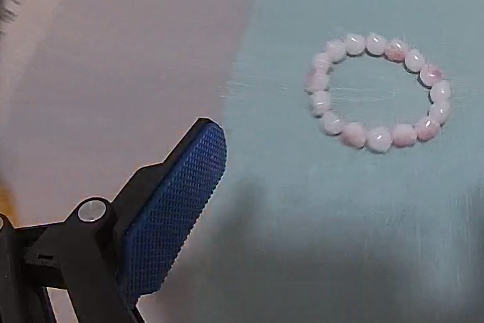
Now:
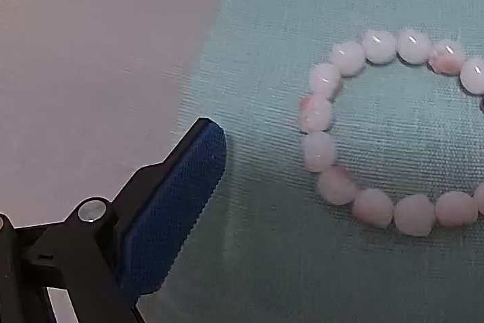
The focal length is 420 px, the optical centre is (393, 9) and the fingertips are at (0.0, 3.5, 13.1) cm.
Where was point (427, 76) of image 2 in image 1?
[384, 63]
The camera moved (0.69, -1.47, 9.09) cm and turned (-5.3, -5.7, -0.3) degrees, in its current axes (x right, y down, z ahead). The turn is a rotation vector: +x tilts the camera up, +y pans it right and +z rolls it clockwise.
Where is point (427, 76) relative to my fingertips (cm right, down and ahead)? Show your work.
Same point in image 1: (384, 63)
Lens distortion: small
Without the rotation = (384, 63) rotated by (5.3, 5.7, 0.3) degrees = (426, 24)
Parallax in y = 24 - 76 = -52 px
Pixels from centre = 24 - 9 = 15 px
Depth = (focal length · move down - pixels from centre · move ahead) / parallax = (420 · (-1.47) - 15 · 9.09) / (-52) = (-617.4 - 136.35) / (-52) = -753.75 / (-52) = 14.5 cm
Right of the camera = (x - centre x) · depth / focal length = (427 - 393) · 14.5 / 420 = 1.2 cm
Down from the camera = (y - centre y) · depth / focal length = (76 - 9) · 14.5 / 420 = 2.3 cm
From the fingertips = (right, down, depth) - fingertips = (1.2, 2.3, 14.5) - (0.0, 3.5, 13.1) = (1.2, -1.2, 1.4) cm
Between the fingers? no
